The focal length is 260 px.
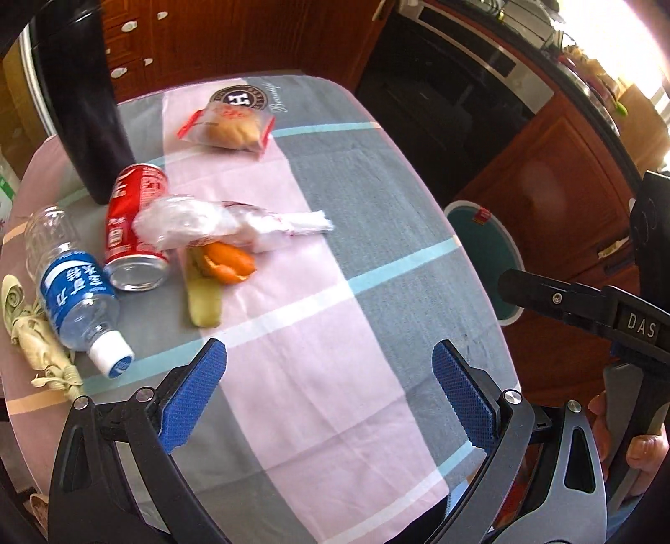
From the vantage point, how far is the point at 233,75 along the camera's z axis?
0.958 metres

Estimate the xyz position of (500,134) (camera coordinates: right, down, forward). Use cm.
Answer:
(43.5, -34.5, 47.0)

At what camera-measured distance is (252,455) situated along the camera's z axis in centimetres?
15.0

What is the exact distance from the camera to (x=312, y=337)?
0.200 m

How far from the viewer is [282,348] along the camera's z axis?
0.191 metres

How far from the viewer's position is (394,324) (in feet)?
0.734

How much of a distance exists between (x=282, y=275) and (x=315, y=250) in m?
0.039

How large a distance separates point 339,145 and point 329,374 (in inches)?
10.34

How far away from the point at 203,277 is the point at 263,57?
1345mm

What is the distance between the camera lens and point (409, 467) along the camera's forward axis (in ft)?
0.569

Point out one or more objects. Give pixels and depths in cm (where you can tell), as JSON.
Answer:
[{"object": "cola can", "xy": [136, 228], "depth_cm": 13.6}, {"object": "plastic wrapper", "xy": [226, 223], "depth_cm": 16.8}, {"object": "water bottle", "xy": [73, 288]}]

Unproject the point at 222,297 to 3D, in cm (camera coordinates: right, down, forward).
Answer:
(-8.4, 2.0, 19.3)

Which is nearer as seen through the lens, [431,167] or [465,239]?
[465,239]

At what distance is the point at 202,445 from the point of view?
5.63 inches

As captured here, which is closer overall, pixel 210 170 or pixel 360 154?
pixel 210 170

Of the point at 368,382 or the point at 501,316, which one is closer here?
the point at 368,382

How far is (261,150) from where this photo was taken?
0.248 meters

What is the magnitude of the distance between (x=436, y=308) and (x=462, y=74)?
662mm
